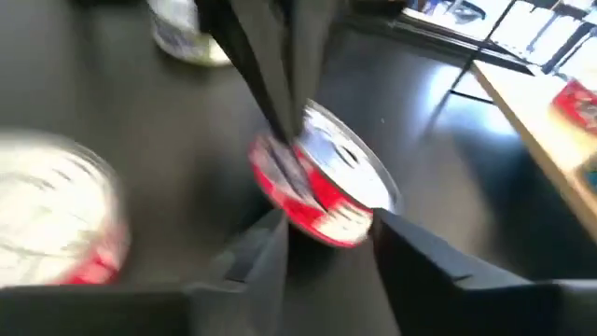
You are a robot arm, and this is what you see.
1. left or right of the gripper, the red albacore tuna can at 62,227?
left
